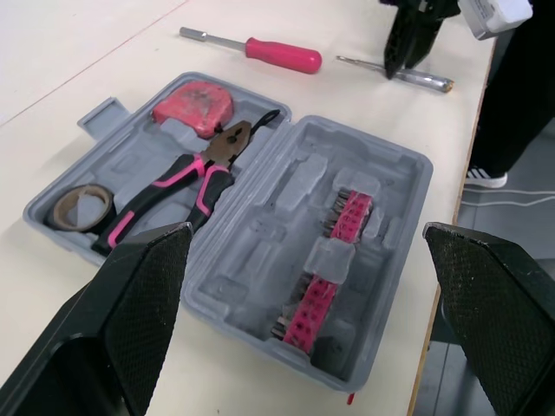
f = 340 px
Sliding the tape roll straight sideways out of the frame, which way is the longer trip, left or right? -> right
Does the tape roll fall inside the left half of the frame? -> yes
